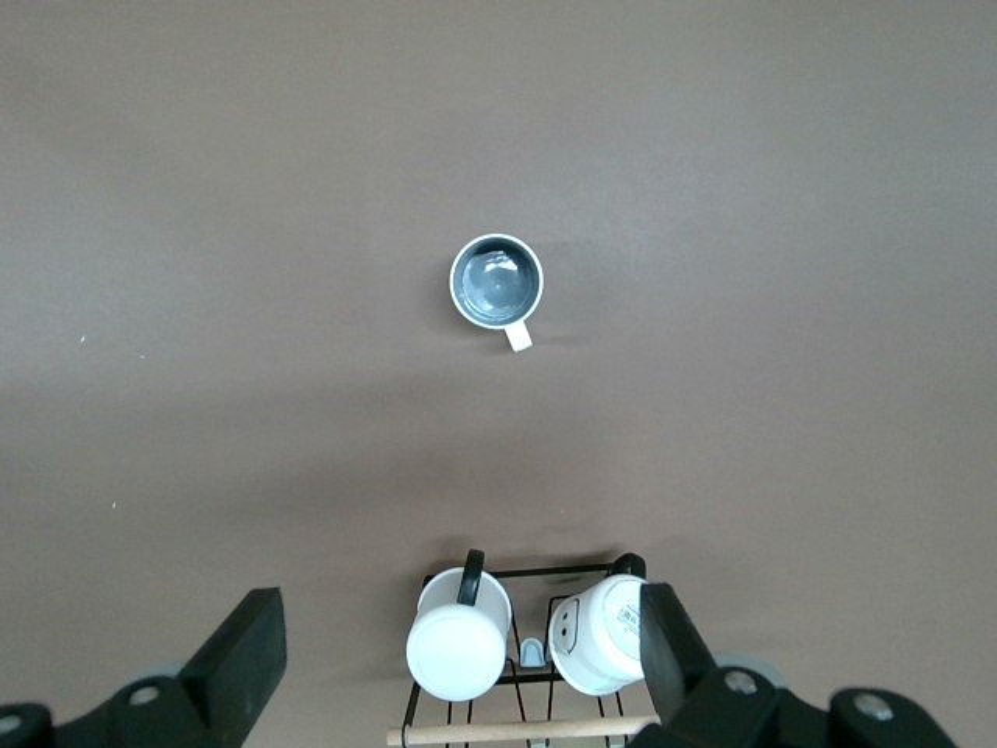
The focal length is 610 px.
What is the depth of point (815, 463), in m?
0.62
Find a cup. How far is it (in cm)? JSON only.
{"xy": [497, 282], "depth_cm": 58.1}
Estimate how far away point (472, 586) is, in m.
0.54
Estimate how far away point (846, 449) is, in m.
0.61
